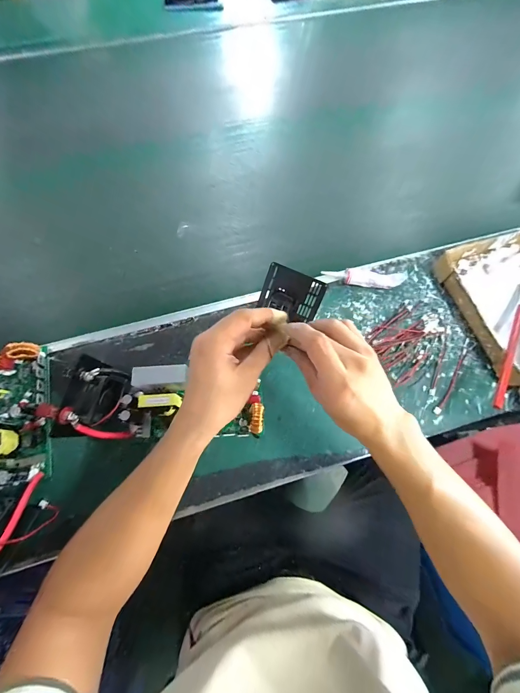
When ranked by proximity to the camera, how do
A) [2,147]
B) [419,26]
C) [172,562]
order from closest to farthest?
[172,562] < [2,147] < [419,26]

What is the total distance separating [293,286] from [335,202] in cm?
150.2

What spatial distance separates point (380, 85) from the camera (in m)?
1.38

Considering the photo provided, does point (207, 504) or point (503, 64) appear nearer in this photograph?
point (207, 504)

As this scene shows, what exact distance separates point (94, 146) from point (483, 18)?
155.5 centimetres

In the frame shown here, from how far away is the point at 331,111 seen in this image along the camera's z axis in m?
1.50

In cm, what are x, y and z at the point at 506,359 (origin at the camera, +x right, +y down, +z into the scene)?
(34.0, 1.7, 40.6)

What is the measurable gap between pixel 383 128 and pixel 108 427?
73.25 inches

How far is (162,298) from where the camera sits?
1.51 meters

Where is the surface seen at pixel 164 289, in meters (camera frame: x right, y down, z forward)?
(-0.493, -0.295, 1.520)

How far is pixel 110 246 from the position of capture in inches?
47.14

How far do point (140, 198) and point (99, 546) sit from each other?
1386 millimetres

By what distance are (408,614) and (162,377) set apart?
1.715 feet

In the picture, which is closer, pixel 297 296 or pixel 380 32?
pixel 297 296

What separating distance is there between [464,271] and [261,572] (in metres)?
0.61

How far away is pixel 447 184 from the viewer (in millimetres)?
1542

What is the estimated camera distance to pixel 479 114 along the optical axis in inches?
52.18

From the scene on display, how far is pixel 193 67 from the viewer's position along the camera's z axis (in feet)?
3.82

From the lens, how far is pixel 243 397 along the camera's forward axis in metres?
0.27

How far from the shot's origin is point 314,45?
1215 mm

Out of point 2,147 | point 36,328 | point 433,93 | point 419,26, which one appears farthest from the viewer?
point 433,93

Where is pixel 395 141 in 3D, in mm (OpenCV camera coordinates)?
(705, -1068, 1532)

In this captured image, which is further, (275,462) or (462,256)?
(462,256)
